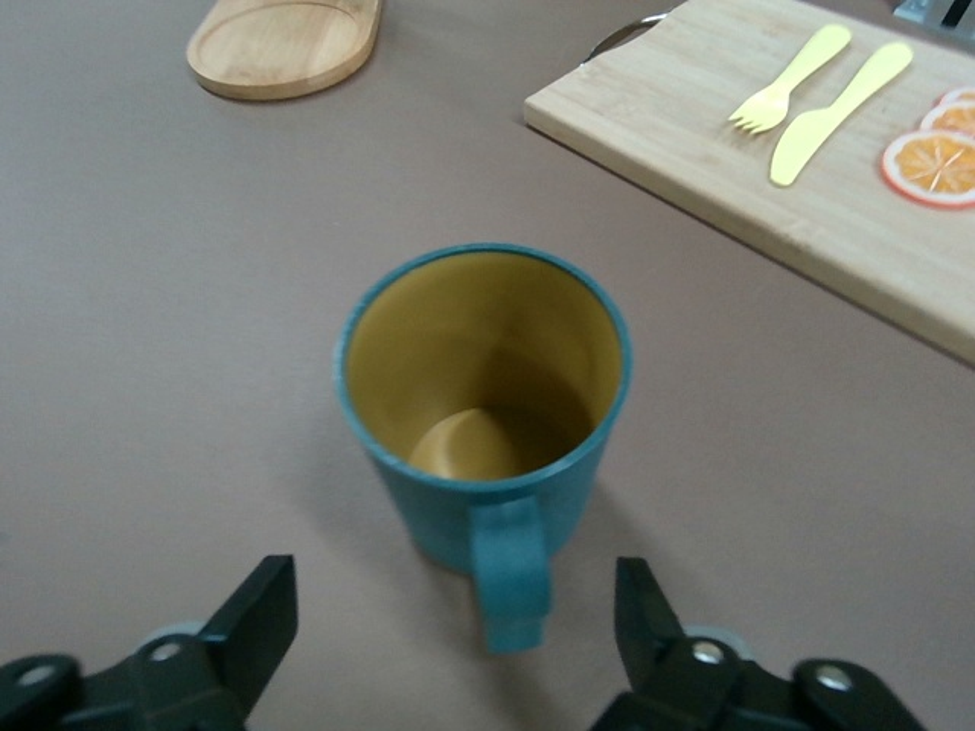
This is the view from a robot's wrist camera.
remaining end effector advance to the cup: 0.073 meters
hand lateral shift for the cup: 0.006 meters to the right
